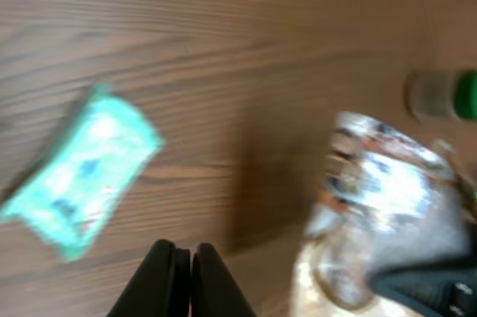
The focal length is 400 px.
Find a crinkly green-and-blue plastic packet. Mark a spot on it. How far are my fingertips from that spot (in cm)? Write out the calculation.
Where the fingertips would meet: at (180, 261), depth ~ 9.5 cm
Crinkly green-and-blue plastic packet: at (66, 202), depth ~ 30.1 cm
Forward = object depth - fingertip depth = 30.1 - 9.5 = 20.6 cm
Right of the fingertips ~ -8.8 cm
Down from the fingertips ~ 2.9 cm
Distance = sqrt(forward**2 + right**2 + down**2) = sqrt(20.6**2 + (-8.8)**2 + 2.9**2) = 22.6 cm
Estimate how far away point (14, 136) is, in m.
0.305
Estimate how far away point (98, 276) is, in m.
0.347
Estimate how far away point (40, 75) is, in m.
0.311
